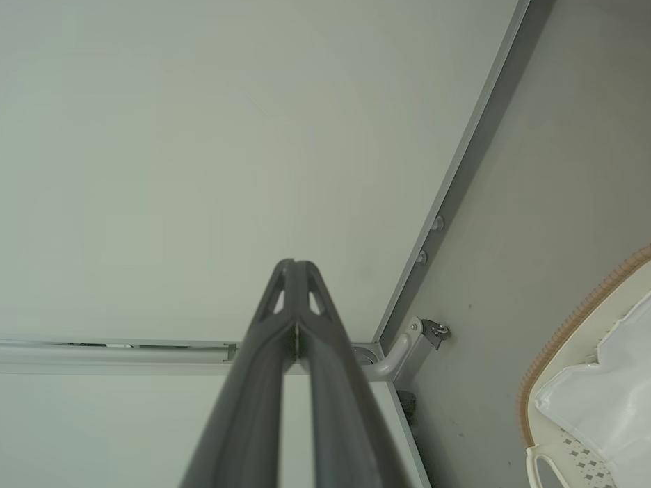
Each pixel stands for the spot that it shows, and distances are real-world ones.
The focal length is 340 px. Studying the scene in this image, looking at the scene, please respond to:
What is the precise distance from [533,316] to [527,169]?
0.778 ft

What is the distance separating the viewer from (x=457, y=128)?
0.632 meters

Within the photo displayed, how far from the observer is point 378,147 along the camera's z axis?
626 millimetres

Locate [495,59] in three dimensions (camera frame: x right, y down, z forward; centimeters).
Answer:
(27.6, -30.1, 57.4)

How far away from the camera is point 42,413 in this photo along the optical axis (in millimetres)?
552

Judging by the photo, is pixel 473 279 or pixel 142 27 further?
pixel 473 279

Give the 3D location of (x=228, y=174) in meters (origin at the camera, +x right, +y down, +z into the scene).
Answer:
(-0.176, -0.127, 0.600)

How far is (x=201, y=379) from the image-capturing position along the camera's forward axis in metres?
0.709

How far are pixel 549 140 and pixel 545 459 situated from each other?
0.440 metres

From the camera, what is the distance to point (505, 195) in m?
0.633

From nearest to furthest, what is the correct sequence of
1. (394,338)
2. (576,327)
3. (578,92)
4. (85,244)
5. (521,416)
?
1. (576,327)
2. (521,416)
3. (578,92)
4. (85,244)
5. (394,338)

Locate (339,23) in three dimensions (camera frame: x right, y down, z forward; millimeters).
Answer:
(20, -328, 502)

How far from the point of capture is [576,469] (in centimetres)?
38.1

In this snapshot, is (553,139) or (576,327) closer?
(576,327)

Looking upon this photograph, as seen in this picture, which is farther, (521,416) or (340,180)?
(340,180)

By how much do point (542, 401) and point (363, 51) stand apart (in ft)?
1.720

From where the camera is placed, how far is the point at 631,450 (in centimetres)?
37.6

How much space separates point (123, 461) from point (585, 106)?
91.9 centimetres

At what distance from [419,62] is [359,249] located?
371 mm

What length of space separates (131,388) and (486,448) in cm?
68.7

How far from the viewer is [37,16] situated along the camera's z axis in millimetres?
401

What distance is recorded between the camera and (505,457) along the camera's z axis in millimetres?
592

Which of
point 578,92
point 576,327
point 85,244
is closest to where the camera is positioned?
point 576,327
